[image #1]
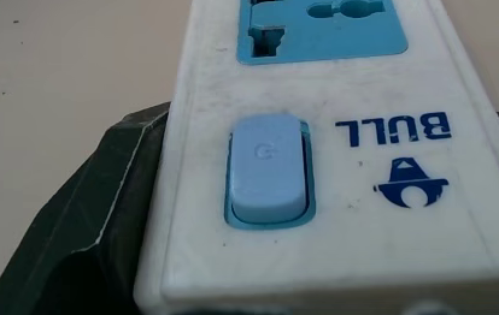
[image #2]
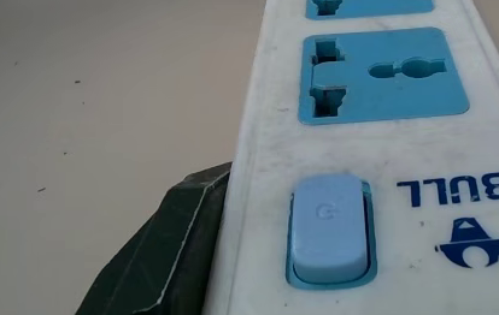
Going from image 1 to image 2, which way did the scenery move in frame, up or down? Down
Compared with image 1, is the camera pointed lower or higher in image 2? Higher
